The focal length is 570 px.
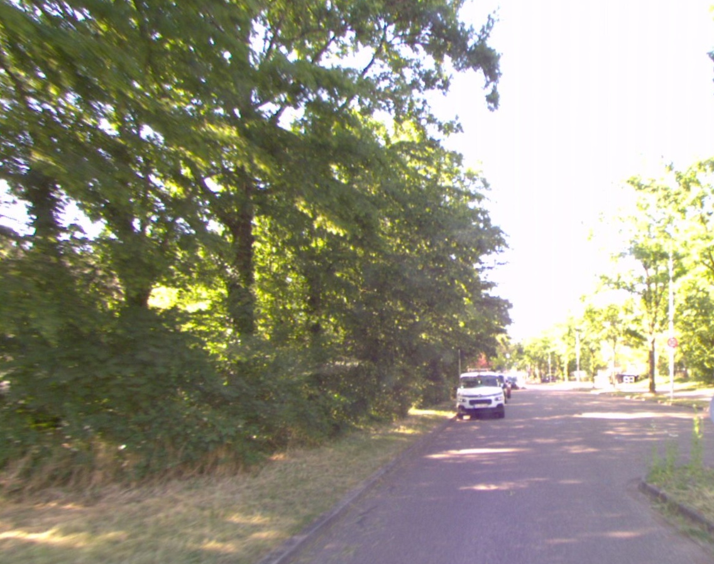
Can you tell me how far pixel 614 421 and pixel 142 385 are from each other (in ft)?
48.4

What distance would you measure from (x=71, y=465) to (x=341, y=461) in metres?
4.25

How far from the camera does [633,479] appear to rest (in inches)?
300

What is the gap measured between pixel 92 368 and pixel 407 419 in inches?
523

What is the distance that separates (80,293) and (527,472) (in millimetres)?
6680

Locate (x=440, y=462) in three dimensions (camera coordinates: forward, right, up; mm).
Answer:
(10863, 1662, -3525)

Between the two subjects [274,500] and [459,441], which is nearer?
[274,500]

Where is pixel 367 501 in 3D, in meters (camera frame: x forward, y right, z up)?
(7.76, 0.17, -3.02)

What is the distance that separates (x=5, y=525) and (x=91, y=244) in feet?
10.7

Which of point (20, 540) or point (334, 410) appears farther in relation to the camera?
point (334, 410)

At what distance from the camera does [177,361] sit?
7939 millimetres

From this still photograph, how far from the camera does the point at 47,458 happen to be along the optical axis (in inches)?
298

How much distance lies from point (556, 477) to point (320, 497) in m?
3.68

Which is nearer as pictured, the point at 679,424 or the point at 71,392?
the point at 71,392

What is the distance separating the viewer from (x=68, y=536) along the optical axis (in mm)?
6200

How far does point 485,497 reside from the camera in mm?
7407

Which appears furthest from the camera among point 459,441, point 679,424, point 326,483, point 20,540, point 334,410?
point 679,424

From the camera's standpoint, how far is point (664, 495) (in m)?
5.86

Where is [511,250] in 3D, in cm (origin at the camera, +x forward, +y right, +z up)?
(2259, 627, 130)

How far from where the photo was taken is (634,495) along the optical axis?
6.56 meters

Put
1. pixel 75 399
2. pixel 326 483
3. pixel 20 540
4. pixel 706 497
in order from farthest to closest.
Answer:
pixel 326 483 > pixel 75 399 > pixel 20 540 > pixel 706 497

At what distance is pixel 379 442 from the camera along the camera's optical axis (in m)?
13.4

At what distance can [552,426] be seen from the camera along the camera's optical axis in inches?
644
